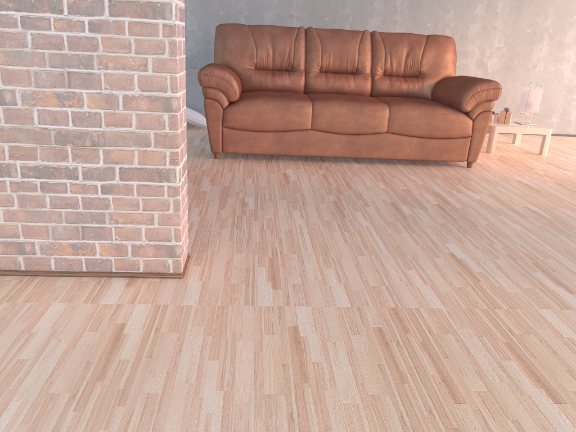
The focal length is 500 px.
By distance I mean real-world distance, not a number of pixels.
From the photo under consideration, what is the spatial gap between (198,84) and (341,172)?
219 centimetres

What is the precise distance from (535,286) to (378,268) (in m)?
0.60

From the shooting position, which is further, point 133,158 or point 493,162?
point 493,162

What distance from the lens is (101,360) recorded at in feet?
4.46

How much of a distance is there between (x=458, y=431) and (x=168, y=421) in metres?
0.68

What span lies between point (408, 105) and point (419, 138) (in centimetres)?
25

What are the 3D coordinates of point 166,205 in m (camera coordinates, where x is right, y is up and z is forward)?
(-0.42, 0.04, 1.75)

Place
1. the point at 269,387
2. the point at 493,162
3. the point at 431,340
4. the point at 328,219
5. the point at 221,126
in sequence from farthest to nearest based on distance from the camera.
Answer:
the point at 493,162 > the point at 221,126 > the point at 328,219 > the point at 431,340 > the point at 269,387

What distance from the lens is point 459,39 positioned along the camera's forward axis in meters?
5.15

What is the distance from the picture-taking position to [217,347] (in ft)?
4.74

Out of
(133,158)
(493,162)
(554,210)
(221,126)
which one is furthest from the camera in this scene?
(493,162)

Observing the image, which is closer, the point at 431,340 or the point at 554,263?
the point at 431,340

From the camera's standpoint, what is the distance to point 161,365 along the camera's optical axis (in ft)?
4.43

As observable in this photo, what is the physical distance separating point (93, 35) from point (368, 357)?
129cm

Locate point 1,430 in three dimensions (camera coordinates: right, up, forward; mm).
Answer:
(-636, -476, 1106)

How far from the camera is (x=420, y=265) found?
2.06 m

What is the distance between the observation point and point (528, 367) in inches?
56.3

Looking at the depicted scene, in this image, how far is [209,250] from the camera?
2094mm

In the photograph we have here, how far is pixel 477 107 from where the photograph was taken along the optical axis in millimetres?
3634

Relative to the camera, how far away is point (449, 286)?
6.21 ft

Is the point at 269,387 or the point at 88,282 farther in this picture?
the point at 88,282

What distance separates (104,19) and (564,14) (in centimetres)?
517

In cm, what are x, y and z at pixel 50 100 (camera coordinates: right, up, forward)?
(-77, 37, 161)
